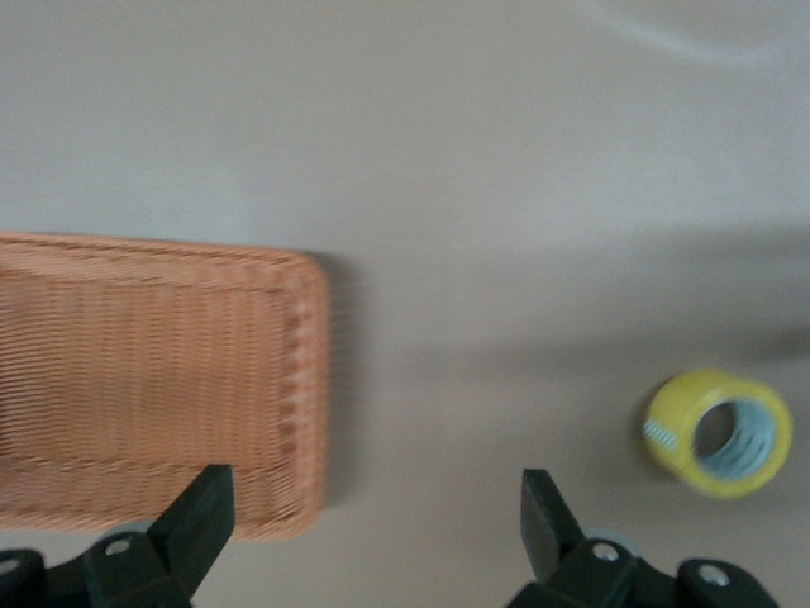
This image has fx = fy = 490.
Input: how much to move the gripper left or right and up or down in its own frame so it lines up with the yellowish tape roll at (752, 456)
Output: right 326mm; down 98mm
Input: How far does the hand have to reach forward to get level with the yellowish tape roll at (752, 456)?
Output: about 276mm
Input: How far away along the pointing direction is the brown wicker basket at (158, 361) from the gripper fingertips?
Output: about 283mm
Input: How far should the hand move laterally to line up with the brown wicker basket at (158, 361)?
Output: left 220mm
